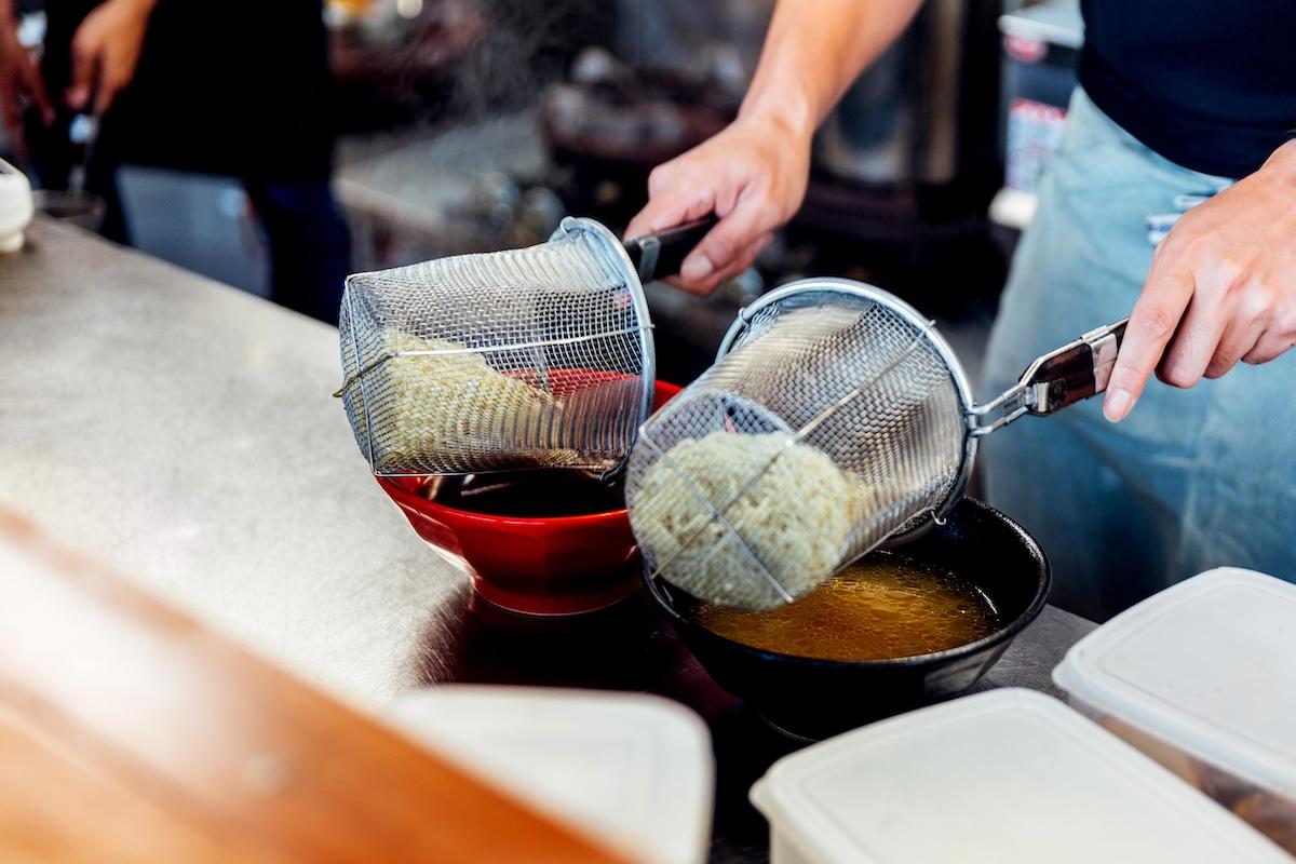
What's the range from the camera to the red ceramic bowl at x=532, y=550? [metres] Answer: It's 0.986 metres away.
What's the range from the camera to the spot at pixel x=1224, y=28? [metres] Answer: It's 1.198 metres away.
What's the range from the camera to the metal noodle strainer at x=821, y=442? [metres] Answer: It's 0.927 metres away.
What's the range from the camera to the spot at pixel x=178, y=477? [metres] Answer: It's 1.196 metres away.
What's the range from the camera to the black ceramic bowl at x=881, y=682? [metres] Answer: It's 0.869 metres away.
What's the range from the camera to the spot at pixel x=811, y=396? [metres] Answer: It's 0.947 metres away.
